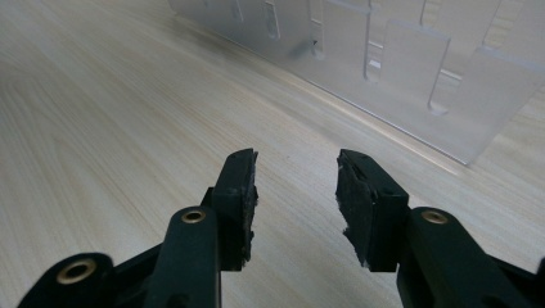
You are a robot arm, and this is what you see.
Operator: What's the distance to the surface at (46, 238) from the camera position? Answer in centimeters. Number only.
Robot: 16.3
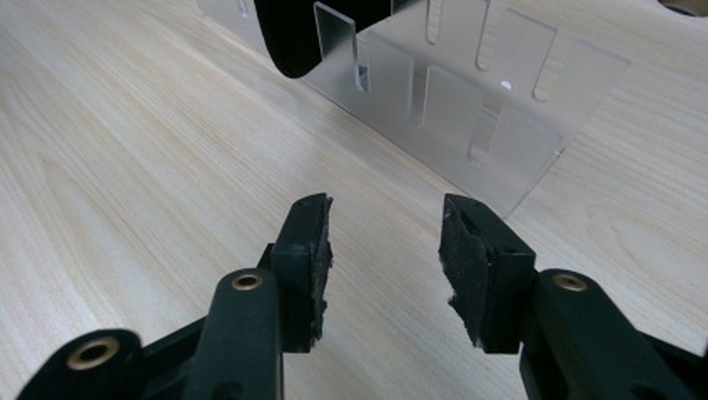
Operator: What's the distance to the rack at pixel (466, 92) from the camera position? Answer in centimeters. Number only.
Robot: 15.9
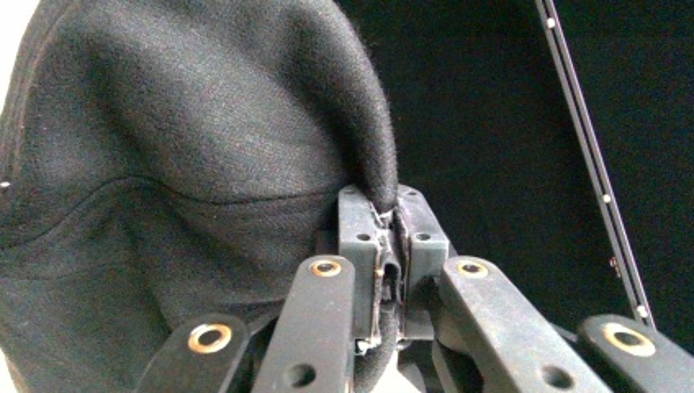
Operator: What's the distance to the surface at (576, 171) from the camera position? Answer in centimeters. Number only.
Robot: 105.8
